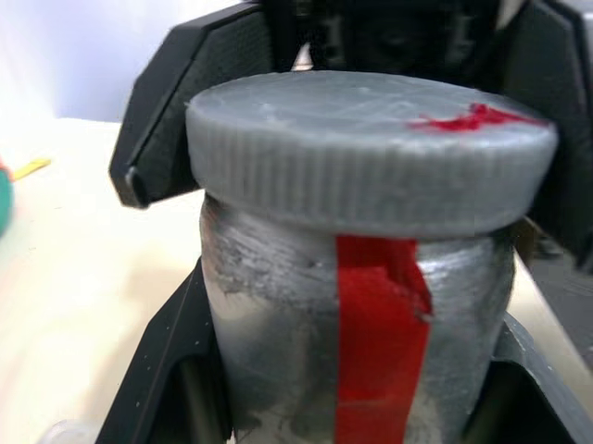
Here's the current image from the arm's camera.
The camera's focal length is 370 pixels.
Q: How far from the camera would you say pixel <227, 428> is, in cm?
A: 6.6
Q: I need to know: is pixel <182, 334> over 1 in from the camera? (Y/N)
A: Y
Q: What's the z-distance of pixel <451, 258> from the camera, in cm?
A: 5.4
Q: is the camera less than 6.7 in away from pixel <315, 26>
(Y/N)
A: Y
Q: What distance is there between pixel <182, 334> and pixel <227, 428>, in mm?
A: 20
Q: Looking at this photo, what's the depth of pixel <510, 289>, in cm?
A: 6.1
